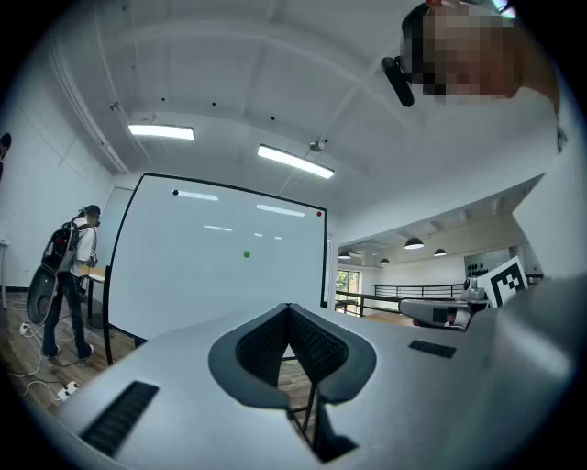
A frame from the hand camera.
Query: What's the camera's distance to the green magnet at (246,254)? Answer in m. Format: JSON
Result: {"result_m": 0.65}
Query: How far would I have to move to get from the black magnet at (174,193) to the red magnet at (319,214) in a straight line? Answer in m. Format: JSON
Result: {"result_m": 0.84}
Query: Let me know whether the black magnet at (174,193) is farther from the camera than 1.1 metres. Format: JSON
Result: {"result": false}
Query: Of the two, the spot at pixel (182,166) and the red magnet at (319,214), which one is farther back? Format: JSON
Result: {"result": "spot at pixel (182,166)"}
